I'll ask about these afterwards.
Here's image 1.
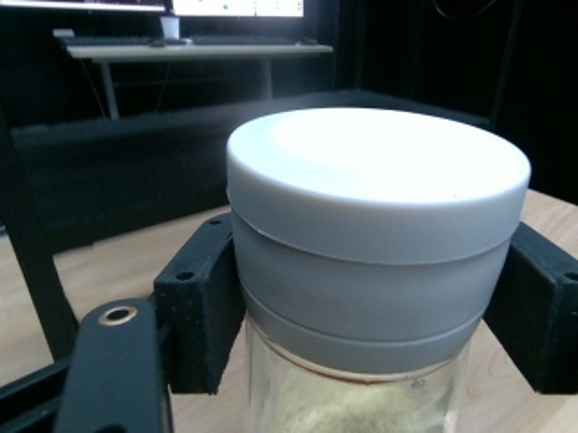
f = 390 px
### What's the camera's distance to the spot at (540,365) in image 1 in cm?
roughly 7 cm

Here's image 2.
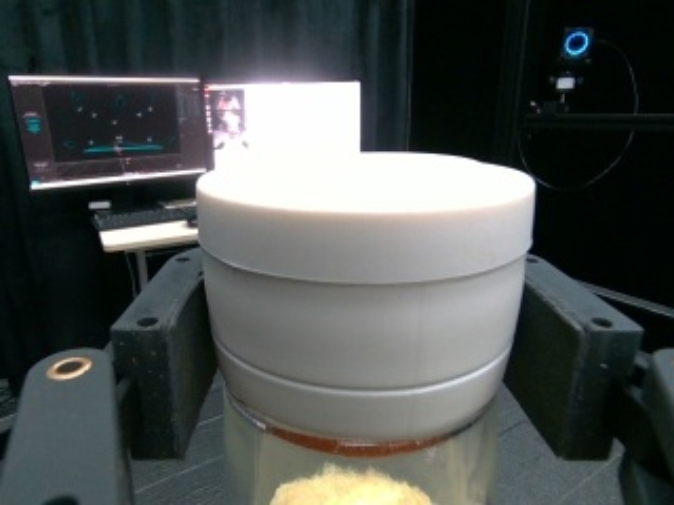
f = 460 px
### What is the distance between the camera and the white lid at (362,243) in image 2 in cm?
roughly 6 cm

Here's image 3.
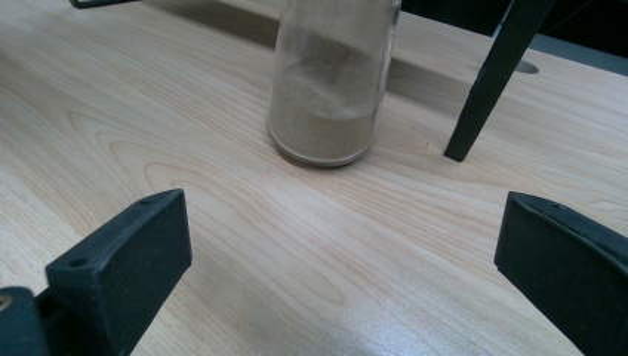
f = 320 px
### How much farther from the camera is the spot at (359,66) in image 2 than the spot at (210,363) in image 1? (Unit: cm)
190 cm

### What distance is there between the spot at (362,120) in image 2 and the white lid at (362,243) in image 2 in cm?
roughly 207 cm

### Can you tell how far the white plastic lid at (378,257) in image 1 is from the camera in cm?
roughly 6 cm

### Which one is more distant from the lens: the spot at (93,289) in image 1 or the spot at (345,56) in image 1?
the spot at (345,56) in image 1

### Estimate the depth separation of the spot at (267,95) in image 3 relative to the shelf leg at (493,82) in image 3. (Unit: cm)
roughly 6 cm

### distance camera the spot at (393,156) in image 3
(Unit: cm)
roughly 17 cm

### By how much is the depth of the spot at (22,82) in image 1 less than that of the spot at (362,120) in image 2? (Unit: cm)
41 cm

